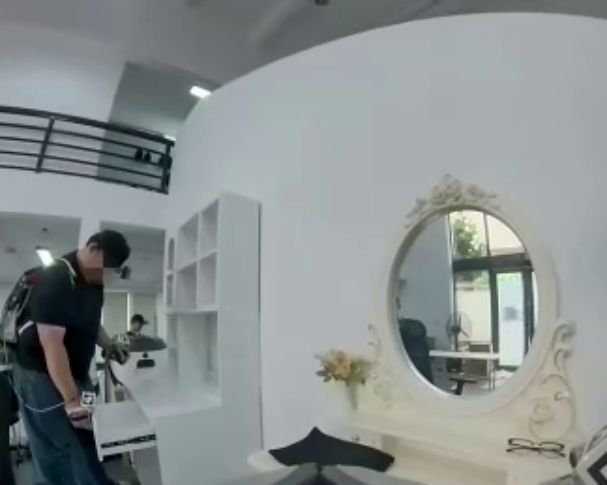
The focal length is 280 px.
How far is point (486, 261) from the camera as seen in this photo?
0.73 meters

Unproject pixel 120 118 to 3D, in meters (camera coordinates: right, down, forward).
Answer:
(-3.057, -2.284, 4.489)

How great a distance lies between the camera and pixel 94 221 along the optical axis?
2818 mm

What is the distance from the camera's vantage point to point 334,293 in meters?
1.13

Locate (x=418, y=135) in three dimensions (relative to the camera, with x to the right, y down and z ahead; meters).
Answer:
(0.408, -0.403, 1.012)

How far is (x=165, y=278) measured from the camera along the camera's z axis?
2151mm

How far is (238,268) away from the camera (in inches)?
59.06

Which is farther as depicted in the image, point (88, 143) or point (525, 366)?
point (88, 143)

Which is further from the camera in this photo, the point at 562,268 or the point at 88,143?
the point at 88,143

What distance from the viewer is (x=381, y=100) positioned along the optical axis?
118.6cm

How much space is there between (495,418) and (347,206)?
3.035ft

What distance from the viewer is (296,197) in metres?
1.45

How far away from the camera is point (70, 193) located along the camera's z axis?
271.8cm

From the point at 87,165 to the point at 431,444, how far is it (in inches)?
163.12

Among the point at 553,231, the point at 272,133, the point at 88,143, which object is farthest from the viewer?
the point at 88,143

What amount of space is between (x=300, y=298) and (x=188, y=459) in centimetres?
95.7

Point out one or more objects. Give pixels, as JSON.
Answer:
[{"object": "mirror", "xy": [474, 293]}]

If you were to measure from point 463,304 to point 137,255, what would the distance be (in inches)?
191.18
